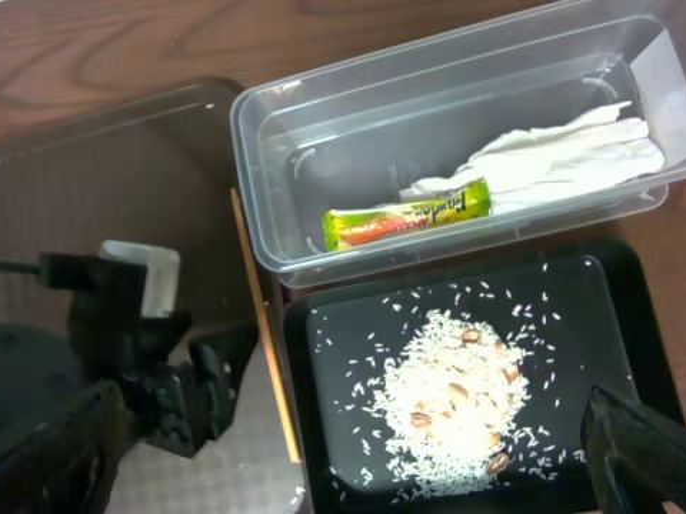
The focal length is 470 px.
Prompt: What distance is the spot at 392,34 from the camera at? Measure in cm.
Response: Roughly 42.1 cm from the viewpoint.

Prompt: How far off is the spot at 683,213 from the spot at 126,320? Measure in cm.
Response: Close to 41.6 cm.

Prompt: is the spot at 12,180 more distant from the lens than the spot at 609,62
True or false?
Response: True.

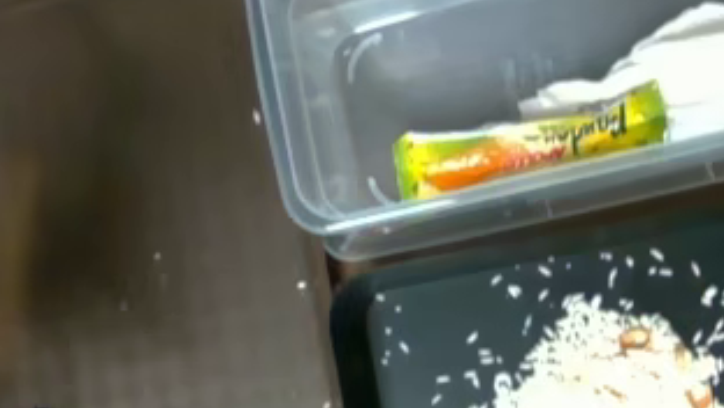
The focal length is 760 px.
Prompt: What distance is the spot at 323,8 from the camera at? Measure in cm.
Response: Roughly 38.5 cm from the viewpoint.

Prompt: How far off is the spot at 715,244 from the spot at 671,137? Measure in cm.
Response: Close to 5.9 cm.

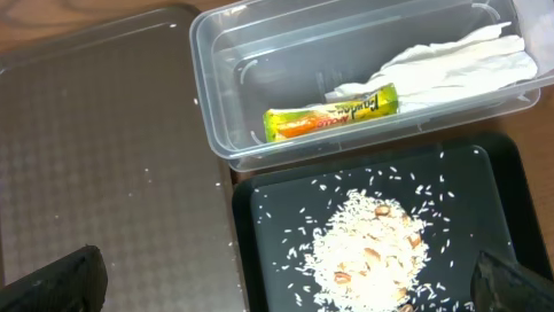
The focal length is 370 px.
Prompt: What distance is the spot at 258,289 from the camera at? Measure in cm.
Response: Roughly 38.2 cm from the viewpoint.

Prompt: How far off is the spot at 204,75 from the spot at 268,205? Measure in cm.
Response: Close to 15.0 cm.

